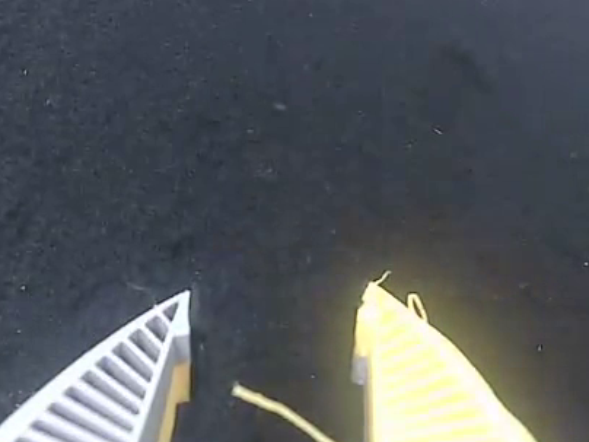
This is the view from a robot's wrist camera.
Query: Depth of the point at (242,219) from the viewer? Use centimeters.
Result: 22.1 cm
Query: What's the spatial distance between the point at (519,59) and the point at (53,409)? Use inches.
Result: 10.5 in
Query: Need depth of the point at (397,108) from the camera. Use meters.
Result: 0.267 m
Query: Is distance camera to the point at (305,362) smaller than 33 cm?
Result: yes
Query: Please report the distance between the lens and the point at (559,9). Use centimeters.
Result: 33.3 cm
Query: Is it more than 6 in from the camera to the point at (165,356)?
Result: no
